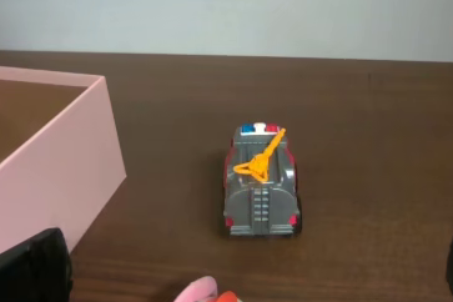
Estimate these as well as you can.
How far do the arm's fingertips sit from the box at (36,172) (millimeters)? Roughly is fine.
Looks like 211 millimetres.

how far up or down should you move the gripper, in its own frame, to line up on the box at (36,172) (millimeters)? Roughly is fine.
It's 73 millimetres down in the gripper's frame.

